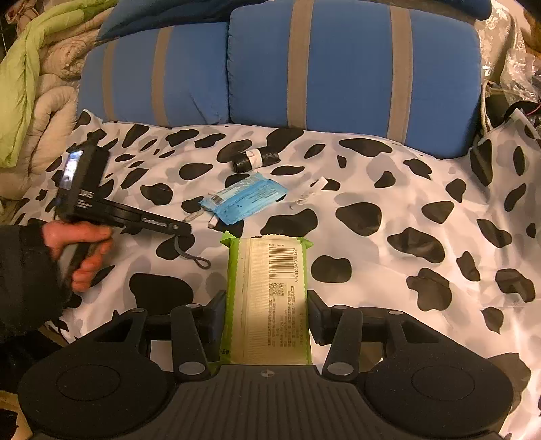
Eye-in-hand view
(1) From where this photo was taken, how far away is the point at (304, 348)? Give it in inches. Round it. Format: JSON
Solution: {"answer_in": 5}
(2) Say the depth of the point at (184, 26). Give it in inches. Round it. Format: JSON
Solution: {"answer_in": 19}
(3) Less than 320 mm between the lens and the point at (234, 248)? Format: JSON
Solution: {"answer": true}
